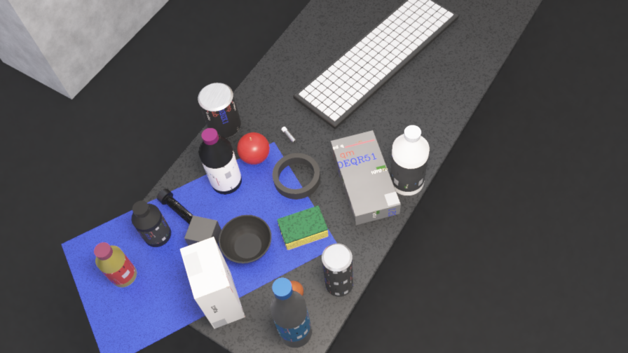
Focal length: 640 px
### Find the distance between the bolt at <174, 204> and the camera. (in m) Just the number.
1.31

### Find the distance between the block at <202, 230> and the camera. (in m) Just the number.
1.24

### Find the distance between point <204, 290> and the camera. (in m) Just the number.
1.06

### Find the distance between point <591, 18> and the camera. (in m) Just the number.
2.31

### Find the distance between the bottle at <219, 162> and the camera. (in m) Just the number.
1.23

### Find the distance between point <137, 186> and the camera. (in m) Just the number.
2.08

